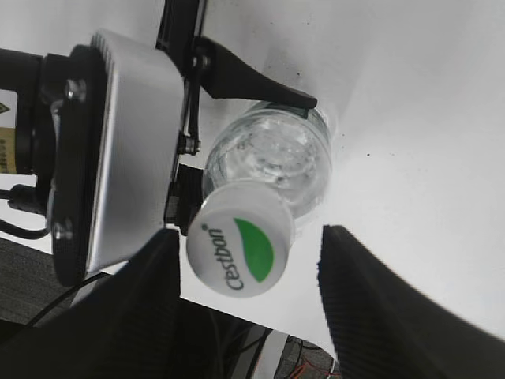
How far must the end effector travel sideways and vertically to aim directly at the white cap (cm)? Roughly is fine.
Left: 0 centimetres, up: 1 centimetre
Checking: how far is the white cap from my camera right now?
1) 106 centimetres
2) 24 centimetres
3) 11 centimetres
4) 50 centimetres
3) 11 centimetres
